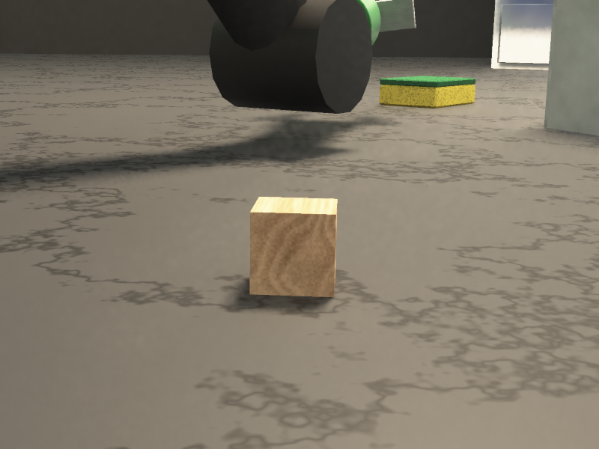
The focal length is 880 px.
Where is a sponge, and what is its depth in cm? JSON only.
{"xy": [427, 91], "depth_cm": 83.6}
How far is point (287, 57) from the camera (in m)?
0.478
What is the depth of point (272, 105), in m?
0.512
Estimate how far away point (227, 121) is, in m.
0.676
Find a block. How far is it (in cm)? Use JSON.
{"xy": [293, 246], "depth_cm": 22.3}
